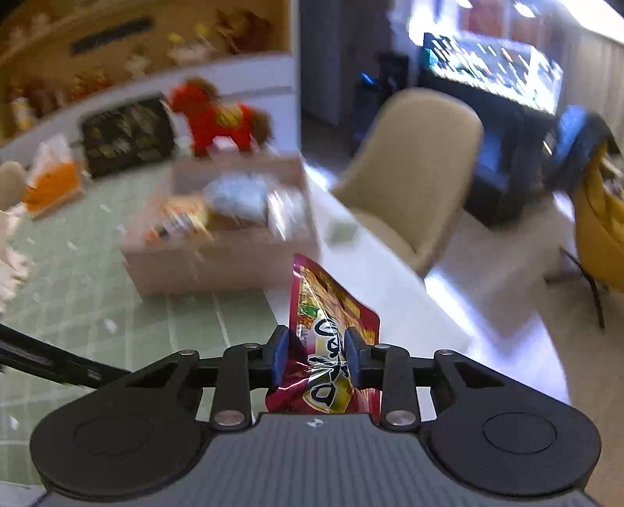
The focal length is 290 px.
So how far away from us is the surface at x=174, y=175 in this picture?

about 381 mm

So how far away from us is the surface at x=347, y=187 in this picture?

about 994 mm

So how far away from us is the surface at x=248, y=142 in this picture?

about 553 mm

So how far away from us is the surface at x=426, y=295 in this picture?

about 251 mm

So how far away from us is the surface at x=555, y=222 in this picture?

about 1881 mm

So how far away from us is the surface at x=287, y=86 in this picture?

about 1302 mm

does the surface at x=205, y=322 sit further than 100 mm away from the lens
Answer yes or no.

yes

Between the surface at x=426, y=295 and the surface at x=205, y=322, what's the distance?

about 208 mm

